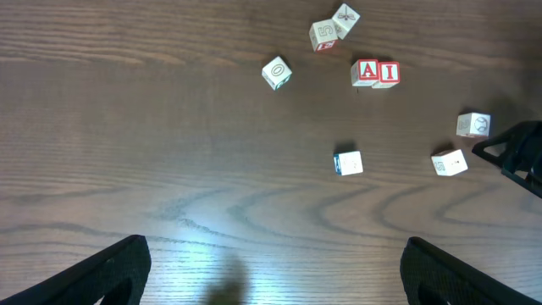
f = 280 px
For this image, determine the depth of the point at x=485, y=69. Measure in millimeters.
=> 428
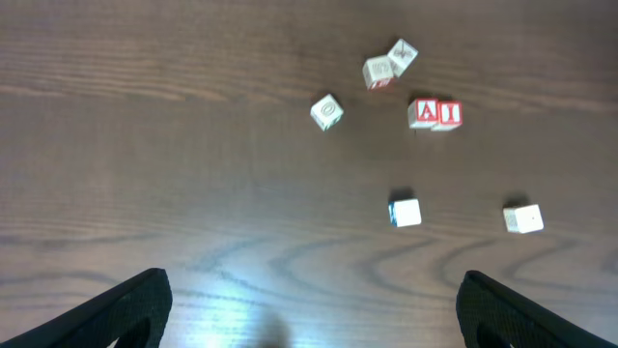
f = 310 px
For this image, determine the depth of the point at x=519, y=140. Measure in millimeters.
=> 434
